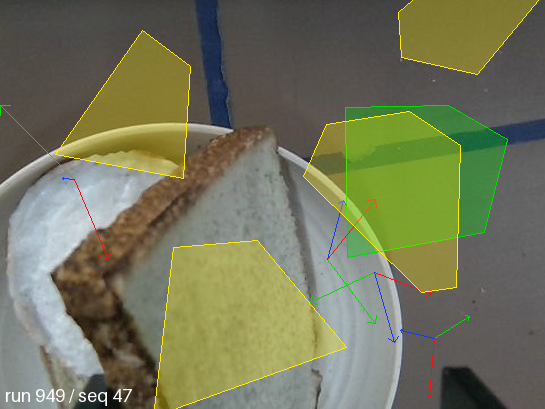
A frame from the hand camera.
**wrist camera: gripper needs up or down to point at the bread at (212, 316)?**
up

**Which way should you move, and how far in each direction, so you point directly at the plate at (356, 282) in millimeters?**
41 millimetres right and 10 millimetres up

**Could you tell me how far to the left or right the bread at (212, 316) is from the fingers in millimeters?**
20 millimetres left

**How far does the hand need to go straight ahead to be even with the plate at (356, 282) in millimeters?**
78 millimetres

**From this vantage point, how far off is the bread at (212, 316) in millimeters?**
153 millimetres

